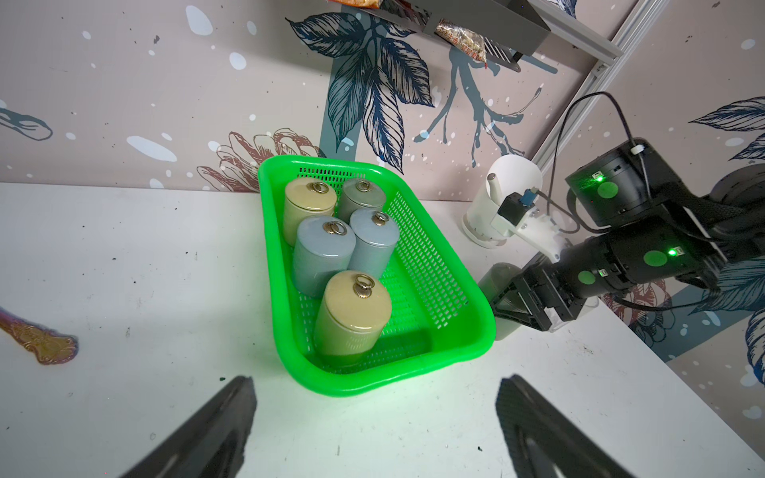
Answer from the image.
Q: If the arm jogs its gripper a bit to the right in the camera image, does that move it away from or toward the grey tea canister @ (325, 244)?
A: away from
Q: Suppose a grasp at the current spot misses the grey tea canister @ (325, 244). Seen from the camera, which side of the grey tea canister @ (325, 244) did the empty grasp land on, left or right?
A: right
